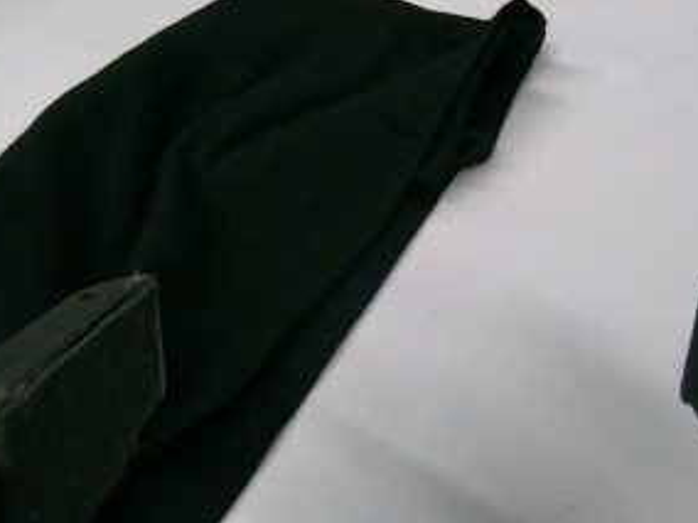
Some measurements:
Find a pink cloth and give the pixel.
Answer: The camera can't see the pink cloth from here.
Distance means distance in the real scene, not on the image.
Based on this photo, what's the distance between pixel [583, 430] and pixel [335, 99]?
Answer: Measured point to point, pixel [583, 430] and pixel [335, 99] are 18.0cm apart.
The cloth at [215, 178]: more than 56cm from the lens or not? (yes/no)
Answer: no
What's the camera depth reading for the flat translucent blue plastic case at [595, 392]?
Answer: I don't see a flat translucent blue plastic case.
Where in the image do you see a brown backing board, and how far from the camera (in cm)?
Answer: I can't find the brown backing board in this picture.
